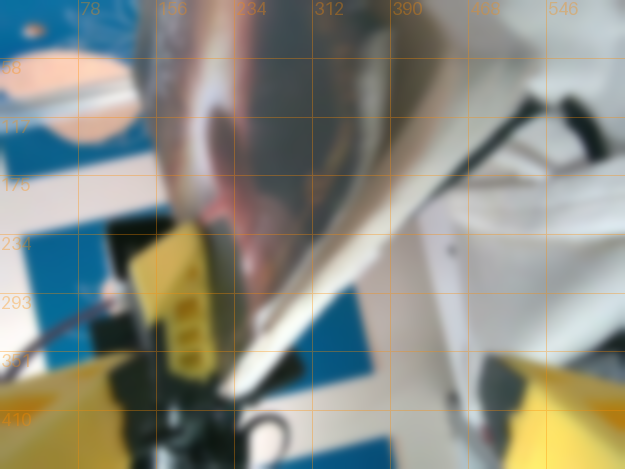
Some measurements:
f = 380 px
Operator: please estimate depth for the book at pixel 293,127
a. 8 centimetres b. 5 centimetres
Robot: a. 8 centimetres
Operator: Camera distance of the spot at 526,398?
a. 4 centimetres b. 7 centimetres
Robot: b. 7 centimetres
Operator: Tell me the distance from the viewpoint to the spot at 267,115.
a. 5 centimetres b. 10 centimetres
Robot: b. 10 centimetres
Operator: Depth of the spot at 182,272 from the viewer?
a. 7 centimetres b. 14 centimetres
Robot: b. 14 centimetres
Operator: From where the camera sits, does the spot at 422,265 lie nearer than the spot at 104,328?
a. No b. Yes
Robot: a. No
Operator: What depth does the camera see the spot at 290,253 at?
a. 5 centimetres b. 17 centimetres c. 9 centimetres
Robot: c. 9 centimetres
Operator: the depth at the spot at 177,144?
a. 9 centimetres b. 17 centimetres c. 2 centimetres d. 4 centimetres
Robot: b. 17 centimetres
